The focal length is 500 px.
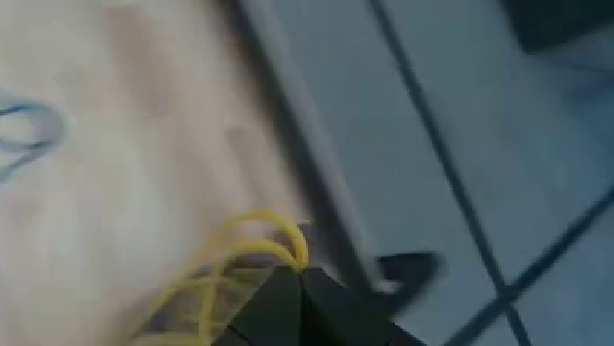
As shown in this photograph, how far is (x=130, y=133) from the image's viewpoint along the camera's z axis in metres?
0.350

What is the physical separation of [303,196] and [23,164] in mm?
223

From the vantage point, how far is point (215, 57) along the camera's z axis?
1.357ft

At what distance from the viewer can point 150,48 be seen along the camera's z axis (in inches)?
14.87

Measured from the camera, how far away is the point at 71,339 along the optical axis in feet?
0.948

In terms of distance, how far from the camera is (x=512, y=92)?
2427 millimetres

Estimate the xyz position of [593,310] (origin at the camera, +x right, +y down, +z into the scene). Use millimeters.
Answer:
(1293, 628, 2382)

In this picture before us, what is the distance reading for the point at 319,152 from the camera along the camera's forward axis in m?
0.437

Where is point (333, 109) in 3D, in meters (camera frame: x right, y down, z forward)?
(0.080, -0.208, 1.687)

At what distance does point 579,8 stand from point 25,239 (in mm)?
2778

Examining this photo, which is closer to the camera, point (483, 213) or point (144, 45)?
point (144, 45)

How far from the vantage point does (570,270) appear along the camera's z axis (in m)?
2.347

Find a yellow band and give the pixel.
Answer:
[225, 277]

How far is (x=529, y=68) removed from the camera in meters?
2.589

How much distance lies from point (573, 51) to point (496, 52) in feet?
2.059

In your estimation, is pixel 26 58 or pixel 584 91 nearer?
pixel 26 58

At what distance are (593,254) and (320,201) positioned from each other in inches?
98.43

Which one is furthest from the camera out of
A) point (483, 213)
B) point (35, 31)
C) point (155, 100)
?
point (483, 213)
